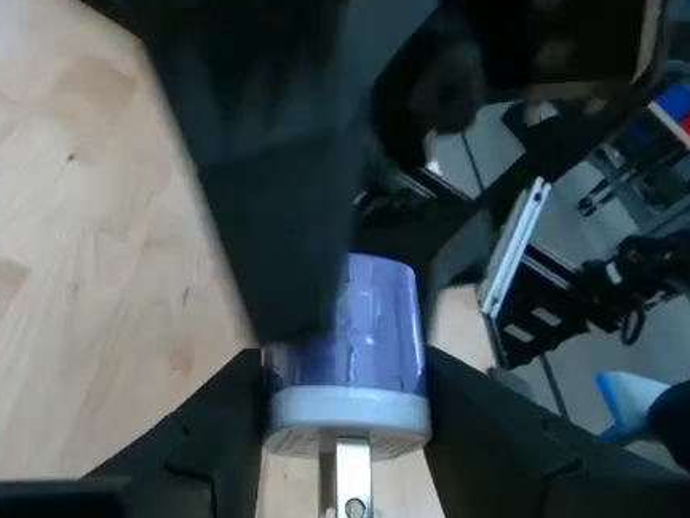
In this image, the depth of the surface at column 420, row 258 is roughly 0.138 meters.
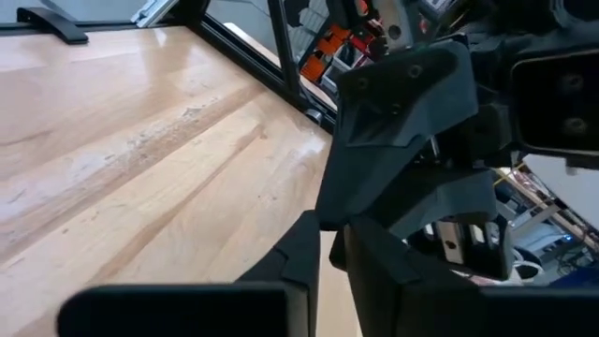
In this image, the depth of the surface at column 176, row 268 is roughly 0.220 meters.
